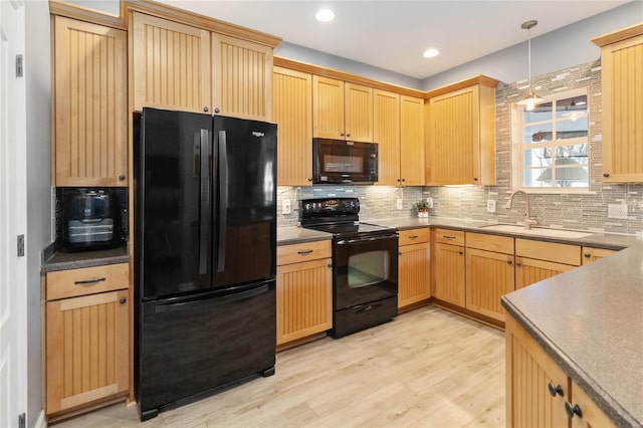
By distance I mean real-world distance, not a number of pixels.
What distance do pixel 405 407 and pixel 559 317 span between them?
1366mm

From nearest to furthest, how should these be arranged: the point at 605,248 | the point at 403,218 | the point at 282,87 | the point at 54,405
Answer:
1. the point at 54,405
2. the point at 605,248
3. the point at 282,87
4. the point at 403,218

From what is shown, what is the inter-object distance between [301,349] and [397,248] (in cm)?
130

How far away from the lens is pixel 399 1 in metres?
2.60

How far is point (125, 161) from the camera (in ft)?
7.52

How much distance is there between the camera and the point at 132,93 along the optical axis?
2027 millimetres

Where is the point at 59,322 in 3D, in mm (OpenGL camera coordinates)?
(-1457, -601, -1854)

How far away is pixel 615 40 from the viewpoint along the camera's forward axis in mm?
2453

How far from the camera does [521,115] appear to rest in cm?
351

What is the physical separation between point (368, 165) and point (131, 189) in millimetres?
2206

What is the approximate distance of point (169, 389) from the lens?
1.97m

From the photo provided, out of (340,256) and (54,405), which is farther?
(340,256)

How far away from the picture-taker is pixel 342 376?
2354 millimetres

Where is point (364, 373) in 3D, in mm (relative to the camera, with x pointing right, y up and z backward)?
(306, -1143, -2389)

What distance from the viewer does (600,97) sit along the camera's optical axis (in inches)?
112

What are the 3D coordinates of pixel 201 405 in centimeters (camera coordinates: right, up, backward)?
(-74, -118, -206)

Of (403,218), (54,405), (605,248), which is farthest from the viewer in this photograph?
(403,218)

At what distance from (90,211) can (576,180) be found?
3983mm

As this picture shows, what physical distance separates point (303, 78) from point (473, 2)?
1.49 metres

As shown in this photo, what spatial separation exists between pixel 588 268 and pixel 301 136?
2.29 meters

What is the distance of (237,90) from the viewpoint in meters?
2.39

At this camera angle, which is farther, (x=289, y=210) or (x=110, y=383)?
(x=289, y=210)
